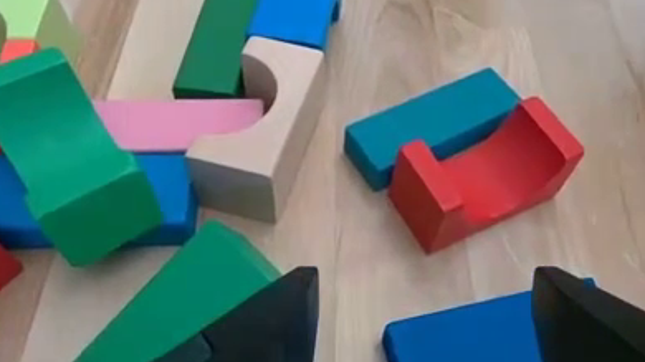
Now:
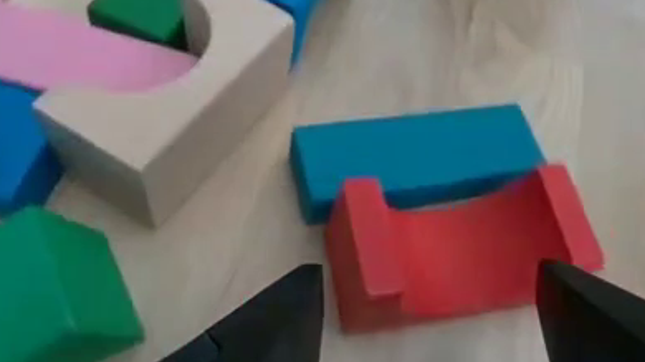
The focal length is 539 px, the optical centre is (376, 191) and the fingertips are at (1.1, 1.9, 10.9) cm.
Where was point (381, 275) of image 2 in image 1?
[448, 201]
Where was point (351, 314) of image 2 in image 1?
[429, 239]
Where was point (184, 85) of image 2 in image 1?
[274, 116]
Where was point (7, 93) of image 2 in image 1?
[158, 158]
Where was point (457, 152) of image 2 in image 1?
[462, 111]
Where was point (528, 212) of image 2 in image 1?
[525, 136]
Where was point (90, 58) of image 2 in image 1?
[193, 120]
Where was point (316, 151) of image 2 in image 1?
[366, 137]
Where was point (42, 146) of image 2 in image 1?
[189, 186]
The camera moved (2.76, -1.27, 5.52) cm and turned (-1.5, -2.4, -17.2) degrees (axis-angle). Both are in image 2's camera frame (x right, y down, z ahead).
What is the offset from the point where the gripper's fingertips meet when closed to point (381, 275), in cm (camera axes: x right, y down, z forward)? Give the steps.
In image 1: (448, 201)
Lens distortion: small
Without the rotation = (448, 201) rotated by (1.5, 2.4, 17.2) degrees = (467, 211)
Shift in x = 467 − 381 = 86 px
Pixels from centre = 467 − 376 = 91 px
Depth = (focal length × move right − pixels from centre × move ahead) ÷ shift = (539 × 2.76 − 91 × 5.52) ÷ 86 = (1487.64 − 502.32) ÷ 86 = 985.32 ÷ 86 = 11.5 cm
Right of the camera = (x − centre x) × depth ÷ focal length = (381 − 376) × 11.5 ÷ 539 = 0.1 cm
Down from the camera = (y − centre y) × depth ÷ focal length = (275 − 191) × 11.5 ÷ 539 = 1.8 cm
From the fingertips = (right, down, depth) − fingertips = (0.1, 1.8, 11.5) − (1.1, 1.9, 10.9) = (-1.0, -0.1, 0.6) cm
Would closing now pinch that exact spot? maybe
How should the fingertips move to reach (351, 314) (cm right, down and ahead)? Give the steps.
In image 1: (429, 239)
Lens distortion: small
Without the rotation = (429, 239) rotated by (1.5, 2.4, 17.2) degrees = (437, 242)
Shift in x = 437 − 351 = 86 px
Pixels from centre = 437 − 376 = 61 px
Depth = (focal length × move right − pixels from centre × move ahead) ÷ shift = (539 × 2.76 − 61 × 5.52) ÷ 86 = (1487.64 − 336.72) ÷ 86 = 1150.92 ÷ 86 = 13.4 cm
Right of the camera = (x − centre x) × depth ÷ focal length = (351 − 376) × 13.4 ÷ 539 = -0.6 cm
Down from the camera = (y − centre y) × depth ÷ focal length = (314 − 191) × 13.4 ÷ 539 = 3.1 cm
From the fingertips = (right, down, depth) − fingertips = (-0.6, 3.1, 13.4) − (1.1, 1.9, 10.9) = (-1.7, 1.2, 2.5) cm
Would closing now pinch that exact spot? no
